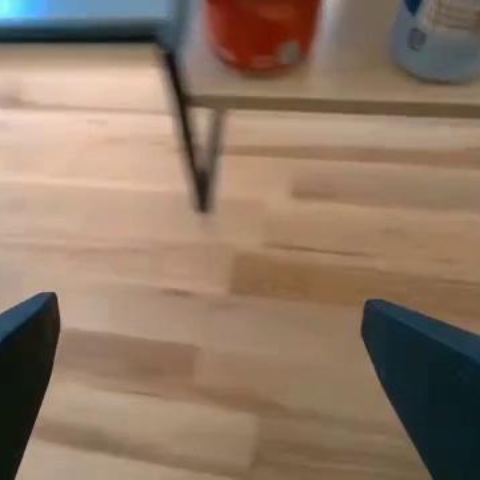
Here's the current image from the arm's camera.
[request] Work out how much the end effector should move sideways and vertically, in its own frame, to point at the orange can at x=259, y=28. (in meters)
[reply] 0.029 meters to the right, then 0.080 meters up.
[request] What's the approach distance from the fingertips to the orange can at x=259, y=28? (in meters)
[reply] 0.147 meters.
